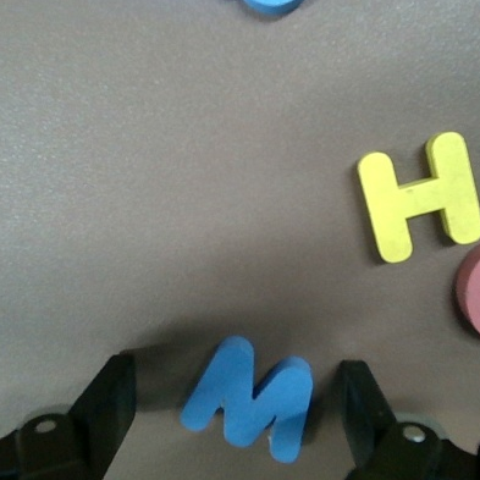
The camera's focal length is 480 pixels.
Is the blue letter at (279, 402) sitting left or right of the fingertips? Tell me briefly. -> To reach the blue letter at (279, 402), the hand has to go right.
